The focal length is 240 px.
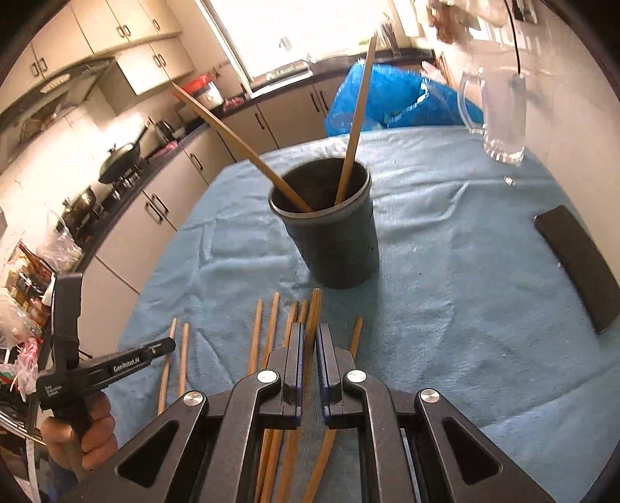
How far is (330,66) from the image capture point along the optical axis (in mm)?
1017

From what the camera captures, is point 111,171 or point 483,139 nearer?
point 483,139

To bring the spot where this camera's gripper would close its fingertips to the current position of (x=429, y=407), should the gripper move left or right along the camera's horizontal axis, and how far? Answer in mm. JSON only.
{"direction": "right", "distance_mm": 39}

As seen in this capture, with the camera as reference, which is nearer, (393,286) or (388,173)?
(393,286)

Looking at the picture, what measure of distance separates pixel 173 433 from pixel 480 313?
0.220 m

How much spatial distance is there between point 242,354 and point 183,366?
8.4 centimetres

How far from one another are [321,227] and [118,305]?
1.017 meters

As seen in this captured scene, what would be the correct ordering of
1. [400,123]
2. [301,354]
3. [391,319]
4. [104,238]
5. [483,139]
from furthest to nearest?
1. [104,238]
2. [400,123]
3. [483,139]
4. [391,319]
5. [301,354]

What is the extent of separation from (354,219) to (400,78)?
0.658 meters

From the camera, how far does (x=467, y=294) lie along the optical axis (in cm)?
17.6

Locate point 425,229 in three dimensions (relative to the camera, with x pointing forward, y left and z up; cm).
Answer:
(23.5, -13.0, 4.2)

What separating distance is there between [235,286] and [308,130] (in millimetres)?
1333

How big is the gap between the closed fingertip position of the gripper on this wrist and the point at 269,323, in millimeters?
109

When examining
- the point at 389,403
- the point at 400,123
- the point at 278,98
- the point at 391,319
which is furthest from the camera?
the point at 278,98

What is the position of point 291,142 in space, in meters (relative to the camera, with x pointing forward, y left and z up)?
(1.376, 0.092, 0.808)

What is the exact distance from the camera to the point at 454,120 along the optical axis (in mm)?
400

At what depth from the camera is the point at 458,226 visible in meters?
0.221

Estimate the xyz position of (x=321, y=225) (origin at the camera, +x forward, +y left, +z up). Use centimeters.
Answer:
(16.0, -1.0, 2.9)

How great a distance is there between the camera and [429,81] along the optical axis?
43.3 cm

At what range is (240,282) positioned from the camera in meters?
0.282

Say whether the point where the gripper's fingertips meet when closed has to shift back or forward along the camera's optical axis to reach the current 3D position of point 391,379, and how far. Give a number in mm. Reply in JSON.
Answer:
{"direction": "forward", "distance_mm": 32}

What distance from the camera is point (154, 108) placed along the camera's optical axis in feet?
4.314

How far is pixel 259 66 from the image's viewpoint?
1422mm

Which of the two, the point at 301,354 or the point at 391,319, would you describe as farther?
the point at 391,319

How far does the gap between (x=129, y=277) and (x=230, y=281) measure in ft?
2.820

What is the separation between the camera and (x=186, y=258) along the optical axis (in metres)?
0.363

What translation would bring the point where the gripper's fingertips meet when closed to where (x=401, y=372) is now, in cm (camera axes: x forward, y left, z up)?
(3.3, -7.3, -4.4)
